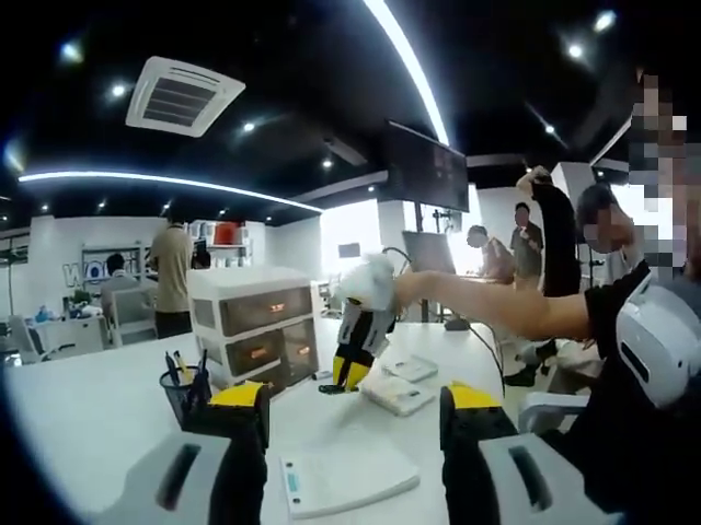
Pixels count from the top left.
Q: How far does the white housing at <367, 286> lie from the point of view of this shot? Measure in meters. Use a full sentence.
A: The image puts the white housing at <367, 286> at a depth of 0.30 metres.
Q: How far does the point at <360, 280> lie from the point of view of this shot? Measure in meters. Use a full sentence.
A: The image puts the point at <360, 280> at a depth of 0.30 metres.
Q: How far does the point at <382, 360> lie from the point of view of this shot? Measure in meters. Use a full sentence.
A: The image puts the point at <382, 360> at a depth of 0.56 metres.
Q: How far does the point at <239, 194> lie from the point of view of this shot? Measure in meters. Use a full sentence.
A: The image puts the point at <239, 194> at a depth of 4.31 metres.
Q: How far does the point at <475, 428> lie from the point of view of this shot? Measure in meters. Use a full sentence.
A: The image puts the point at <475, 428> at a depth of 0.06 metres.
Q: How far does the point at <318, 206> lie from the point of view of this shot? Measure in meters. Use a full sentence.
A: The image puts the point at <318, 206> at a depth of 5.61 metres.
